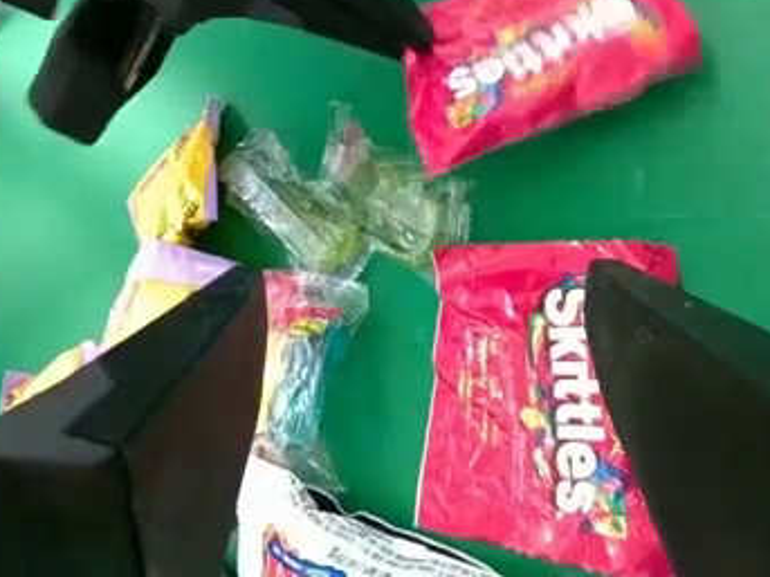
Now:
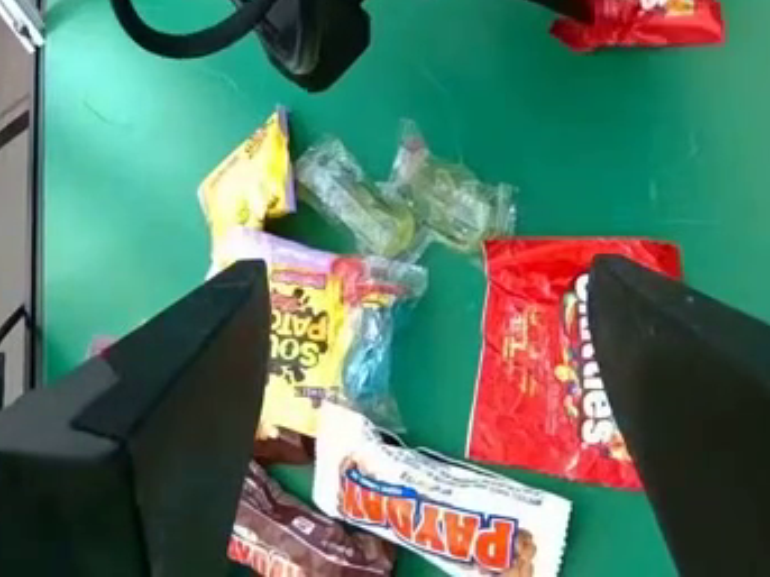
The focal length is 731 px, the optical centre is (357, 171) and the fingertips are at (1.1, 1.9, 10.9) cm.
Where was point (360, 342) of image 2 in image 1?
[287, 379]
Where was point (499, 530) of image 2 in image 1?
out of view
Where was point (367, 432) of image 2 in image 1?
[293, 494]
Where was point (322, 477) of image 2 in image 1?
[244, 548]
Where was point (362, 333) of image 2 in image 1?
[290, 367]
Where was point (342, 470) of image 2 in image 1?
[264, 542]
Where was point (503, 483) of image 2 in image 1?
[457, 565]
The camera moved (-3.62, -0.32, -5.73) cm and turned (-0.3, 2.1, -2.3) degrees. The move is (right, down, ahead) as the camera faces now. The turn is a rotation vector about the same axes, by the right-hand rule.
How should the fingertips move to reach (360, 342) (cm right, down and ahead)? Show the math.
In image 1: (287, 379)
Lens distortion: small
With the camera's turn undone = (287, 379) rotated by (0.3, -2.1, 2.3) degrees = (252, 372)
Disparity in x = 252 − 360 = -108 px
Pixels from centre = 252 − 357 = -105 px
Depth = (focal length × move right − pixels from centre × move ahead) / disparity = (731 × (-3.62) − (-105) × (-5.73)) / (-108) = (-2646.22 − 601.65) / (-108) = -3247.87 / (-108) = 30.1 cm
Right of the camera = (x − centre x) × depth / focal length = (360 − 357) × 30.1 / 731 = 0.1 cm
Down from the camera = (y − centre y) × depth / focal length = (342 − 171) × 30.1 / 731 = 7.0 cm
Offset = (right, down, depth) − fingertips = (0.1, 7.0, 30.1) − (1.1, 1.9, 10.9) = (-1.0, 5.1, 19.2) cm
Is that point where the fingertips would close? no
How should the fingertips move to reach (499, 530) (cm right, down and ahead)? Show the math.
In image 1: out of view, so can't triangulate
Estimated depth ≈ 24.6 cm
Right of the camera = (x − centre x) × depth / focal length = (499 − 357) × 24.6 / 731 = 4.8 cm
Down from the camera = (y − centre y) × depth / focal length = (530 − 171) × 24.6 / 731 = 12.1 cm
Offset = (right, down, depth) − fingertips = (4.8, 12.1, 24.6) − (1.1, 1.9, 10.9) = (3.7, 10.2, 13.7) cm
Is that point where the fingertips would close? no
